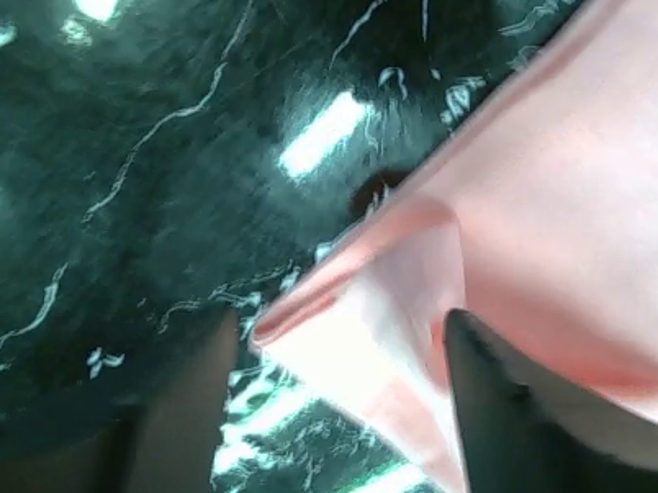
the pink cloth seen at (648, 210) lateral offset from jaws: right by 0.087 m
tool tip to the pink cloth along axis: 0.041 m
